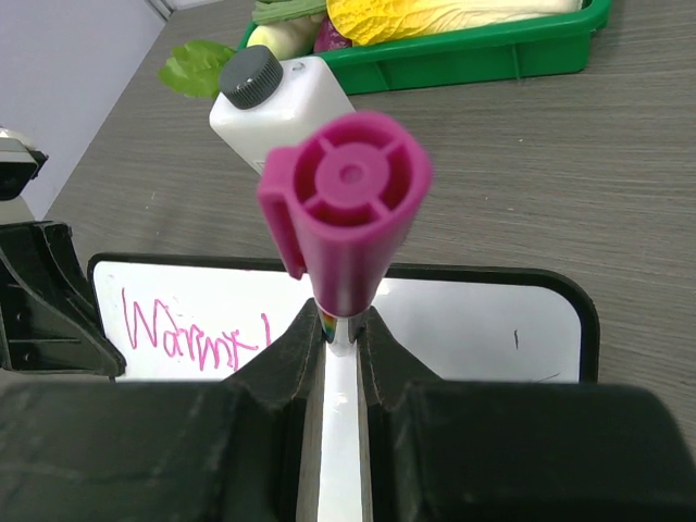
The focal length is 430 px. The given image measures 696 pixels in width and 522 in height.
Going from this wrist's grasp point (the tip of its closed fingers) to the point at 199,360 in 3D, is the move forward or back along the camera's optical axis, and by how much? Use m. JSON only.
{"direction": "forward", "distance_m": 0.098}

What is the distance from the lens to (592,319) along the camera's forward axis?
0.483ft

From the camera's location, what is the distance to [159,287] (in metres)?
0.252

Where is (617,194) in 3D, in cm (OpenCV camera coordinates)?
(18.5, -4.6, 29.1)

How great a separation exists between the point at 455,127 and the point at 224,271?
25.2cm

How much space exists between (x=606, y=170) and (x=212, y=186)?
1.291 ft

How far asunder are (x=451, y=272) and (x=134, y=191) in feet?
1.726

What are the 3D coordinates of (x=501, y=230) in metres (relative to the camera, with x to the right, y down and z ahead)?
(0.114, -0.023, 0.317)

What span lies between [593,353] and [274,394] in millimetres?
128

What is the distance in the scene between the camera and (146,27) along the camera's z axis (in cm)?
77.8

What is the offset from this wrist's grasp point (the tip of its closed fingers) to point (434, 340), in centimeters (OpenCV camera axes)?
(3.7, 1.5, 2.4)

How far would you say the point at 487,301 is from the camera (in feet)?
0.527

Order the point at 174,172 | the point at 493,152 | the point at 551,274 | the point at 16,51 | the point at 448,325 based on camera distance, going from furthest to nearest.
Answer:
the point at 16,51 → the point at 174,172 → the point at 493,152 → the point at 448,325 → the point at 551,274

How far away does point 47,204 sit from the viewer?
673mm

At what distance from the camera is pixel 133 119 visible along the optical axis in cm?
65.4

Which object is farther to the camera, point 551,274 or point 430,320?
point 430,320

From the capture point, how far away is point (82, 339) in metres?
0.288

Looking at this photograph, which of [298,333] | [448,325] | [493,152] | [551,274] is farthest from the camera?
[493,152]

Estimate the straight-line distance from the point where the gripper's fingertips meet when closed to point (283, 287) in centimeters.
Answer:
6.4

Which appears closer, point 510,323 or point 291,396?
point 291,396

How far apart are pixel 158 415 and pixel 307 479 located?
0.048 metres

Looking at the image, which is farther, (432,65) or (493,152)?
(432,65)

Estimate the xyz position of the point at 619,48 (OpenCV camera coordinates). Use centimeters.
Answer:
(21.5, -16.9, 33.6)

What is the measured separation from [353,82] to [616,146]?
0.241 m

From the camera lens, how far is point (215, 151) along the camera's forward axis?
0.520 meters

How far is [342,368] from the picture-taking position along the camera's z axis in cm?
19.7

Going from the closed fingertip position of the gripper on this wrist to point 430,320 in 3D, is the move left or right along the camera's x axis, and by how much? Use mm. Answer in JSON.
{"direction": "right", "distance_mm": 35}
